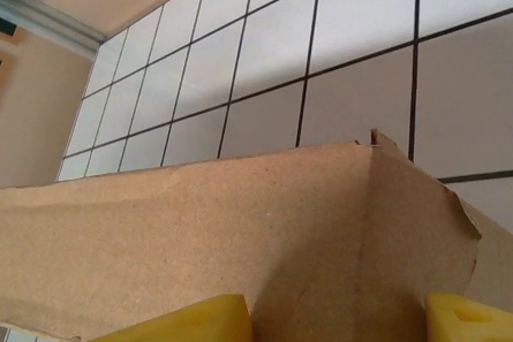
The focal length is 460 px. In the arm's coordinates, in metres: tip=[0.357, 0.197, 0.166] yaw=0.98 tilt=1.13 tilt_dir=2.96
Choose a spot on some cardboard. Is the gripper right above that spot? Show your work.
Cardboard: at (334, 237)
Spot straight below the gripper: (330, 318)
Gap right in the image ~ 0.010 m
Gap up in the image ~ 0.013 m
Image right, in the arm's axes = (cos(yaw), sin(yaw)) = (cos(0.98), sin(0.98)) = (0.557, 0.830)
Image up, in the arm's axes = (-sin(yaw), cos(yaw)) = (-0.830, 0.557)
Move = gap right * image right + gap up * image up = 0.010 * (0.557, 0.830) + 0.013 * (-0.830, 0.557) = (-0.005, 0.016) m
Goal = tip + move = (0.357, 0.197) + (-0.005, 0.016) = (0.352, 0.213) m
Length of the move = sqrt((-0.005)**2 + 0.016**2) = 0.017 m
Lined up (within 0.02 m)? 0.017 < 0.02, so yes
